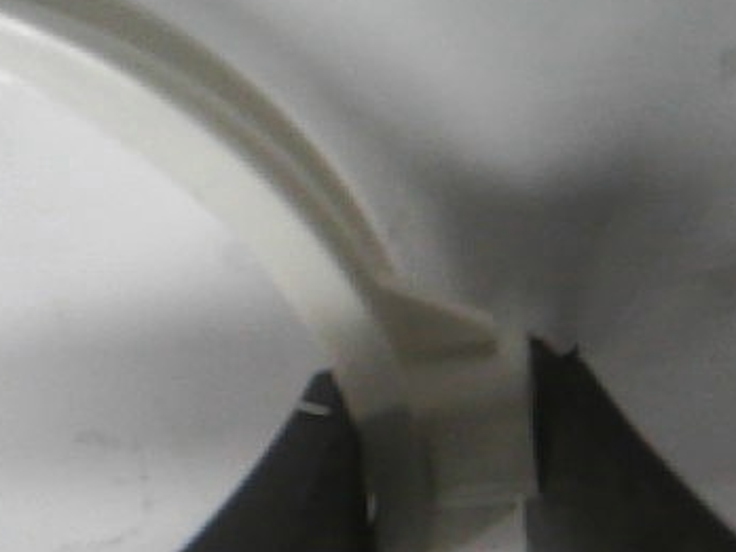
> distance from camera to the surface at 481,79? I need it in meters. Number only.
0.13
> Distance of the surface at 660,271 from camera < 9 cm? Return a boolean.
False
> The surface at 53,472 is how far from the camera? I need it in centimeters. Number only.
15
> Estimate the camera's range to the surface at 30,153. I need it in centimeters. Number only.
13
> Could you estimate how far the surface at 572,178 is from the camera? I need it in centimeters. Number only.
13
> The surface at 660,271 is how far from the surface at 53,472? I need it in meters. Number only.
0.09
